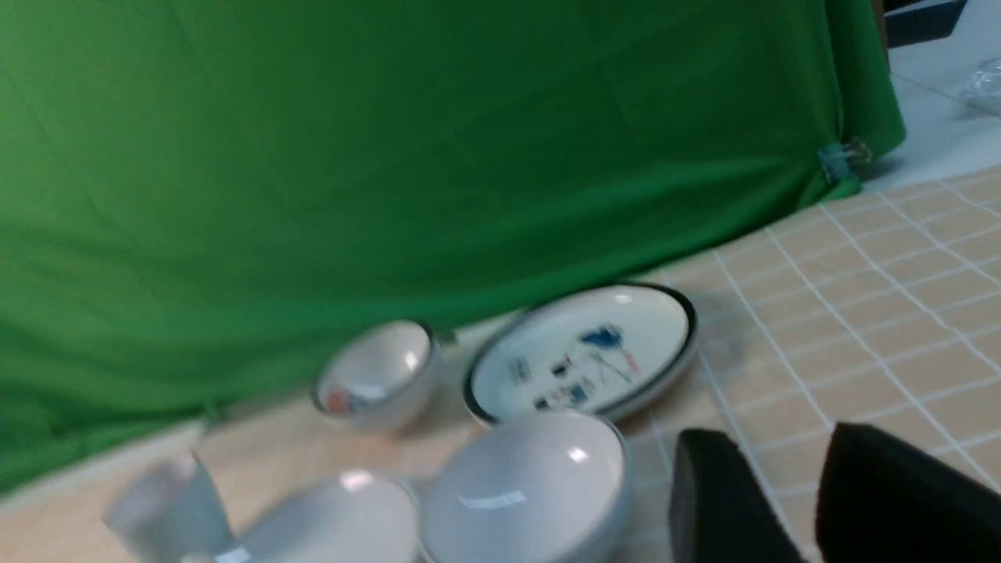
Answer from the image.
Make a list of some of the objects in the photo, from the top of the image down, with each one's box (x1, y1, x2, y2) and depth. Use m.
- green cloth: [0, 0, 903, 490]; 0.705 m
- white plate: [464, 283, 697, 425]; 0.569 m
- white bowl: [312, 321, 443, 432]; 0.622 m
- white bowl: [421, 411, 633, 563]; 0.441 m
- white cup: [102, 452, 235, 563]; 0.487 m

